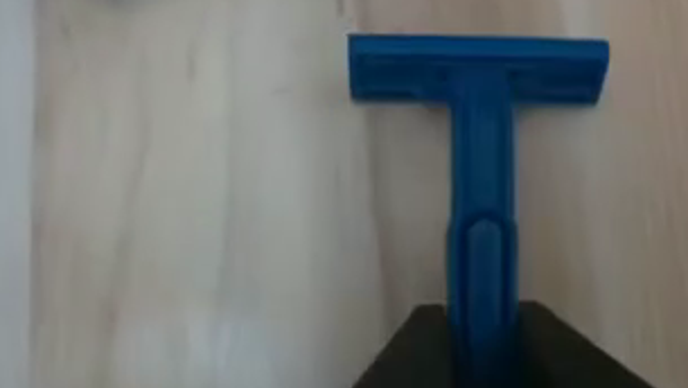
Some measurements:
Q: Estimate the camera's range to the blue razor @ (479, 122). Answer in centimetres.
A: 10.5 centimetres
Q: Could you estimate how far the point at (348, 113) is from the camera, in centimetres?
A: 11.4 centimetres
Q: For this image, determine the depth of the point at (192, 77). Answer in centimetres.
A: 11.7 centimetres
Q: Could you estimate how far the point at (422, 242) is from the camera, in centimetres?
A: 11.0 centimetres
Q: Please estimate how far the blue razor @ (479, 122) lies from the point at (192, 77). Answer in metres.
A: 0.045 metres
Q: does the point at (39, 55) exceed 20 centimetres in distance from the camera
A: no
